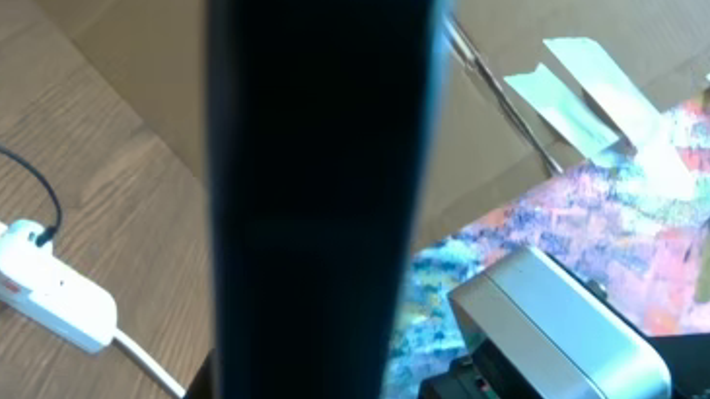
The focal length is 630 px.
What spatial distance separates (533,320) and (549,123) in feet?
2.815

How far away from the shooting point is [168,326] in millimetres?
728

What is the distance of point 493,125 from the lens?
3.132 feet

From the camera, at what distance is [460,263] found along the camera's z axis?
1.089m

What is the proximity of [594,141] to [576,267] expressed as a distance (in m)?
0.230

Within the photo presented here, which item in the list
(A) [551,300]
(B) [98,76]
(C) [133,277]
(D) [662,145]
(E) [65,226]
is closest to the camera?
(A) [551,300]

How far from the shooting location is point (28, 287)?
1.713 feet

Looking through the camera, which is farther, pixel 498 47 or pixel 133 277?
pixel 498 47

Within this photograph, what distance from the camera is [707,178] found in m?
1.020

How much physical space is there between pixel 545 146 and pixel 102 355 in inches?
26.74

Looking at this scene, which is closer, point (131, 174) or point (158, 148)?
point (131, 174)

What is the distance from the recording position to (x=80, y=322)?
0.581 m

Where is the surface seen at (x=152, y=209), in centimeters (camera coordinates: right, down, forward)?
(-27.3, 1.4, 82.6)

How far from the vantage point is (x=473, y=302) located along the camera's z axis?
14.7cm

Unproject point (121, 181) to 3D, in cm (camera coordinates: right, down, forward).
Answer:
(-30.6, -2.2, 79.7)

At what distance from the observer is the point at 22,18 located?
787mm

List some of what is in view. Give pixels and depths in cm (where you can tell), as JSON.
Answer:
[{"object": "white socket strip", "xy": [22, 271], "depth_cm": 51.8}, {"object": "phone", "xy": [325, 96]}]

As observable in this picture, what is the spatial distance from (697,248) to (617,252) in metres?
0.117
